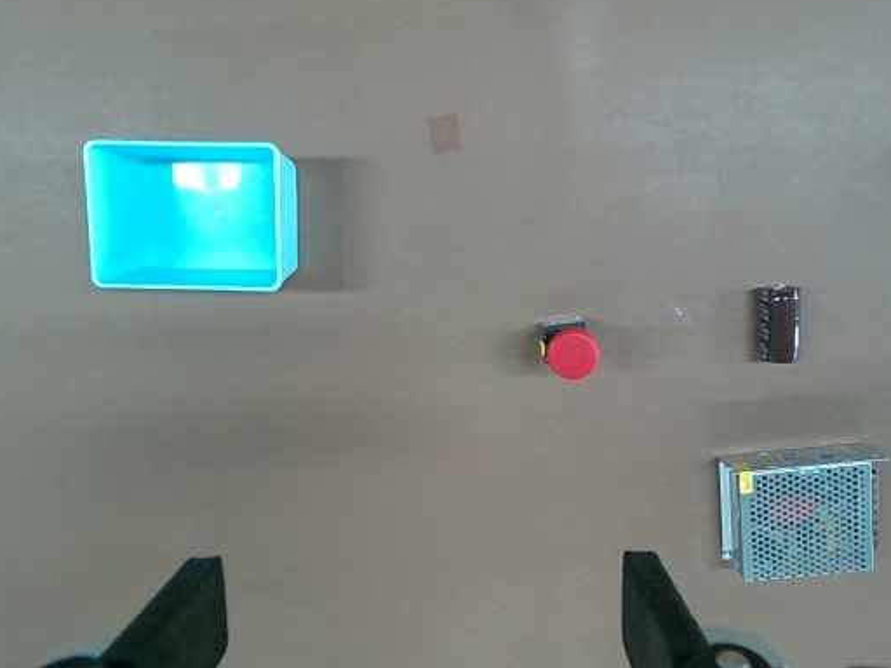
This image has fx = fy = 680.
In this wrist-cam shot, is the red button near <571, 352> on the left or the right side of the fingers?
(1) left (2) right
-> 2
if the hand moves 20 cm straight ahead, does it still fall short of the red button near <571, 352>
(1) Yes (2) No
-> 1
